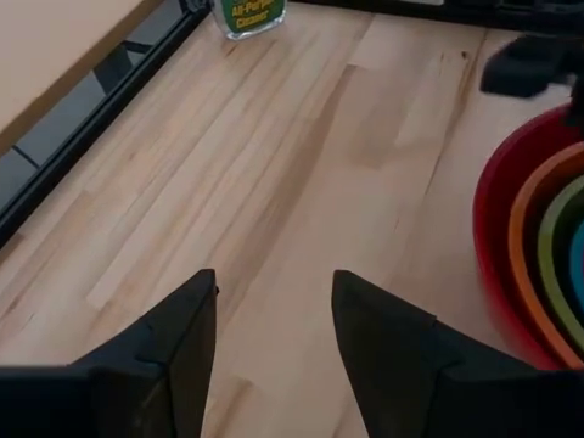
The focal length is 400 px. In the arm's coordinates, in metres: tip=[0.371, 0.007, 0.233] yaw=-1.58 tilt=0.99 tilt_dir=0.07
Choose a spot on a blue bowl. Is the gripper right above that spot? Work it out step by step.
Blue bowl: at (578, 257)
Where the gripper would land: (302, 431)
Offset right in the picture ≈ 0.182 m
Offset up in the picture ≈ 0.079 m
Picture right, in the arm's axes = (cos(yaw), sin(yaw)) = (cos(-1.58), sin(-1.58)) = (-0.009, -1.000)
Picture up, in the arm's axes = (-sin(yaw), cos(yaw)) = (1.000, -0.009)
Move = offset right · picture right + offset up · picture up = 0.182 · (-0.009, -1.000) + 0.079 · (1.000, -0.009) = (0.077, -0.183) m
Goal = tip + move = (0.371, 0.007) + (0.077, -0.183) = (0.448, -0.176) m
Length of the move = √(0.077² + (-0.183)²) = 0.199 m
Lined up (within 0.02 m)? 0.199 ≥ 0.02, so no
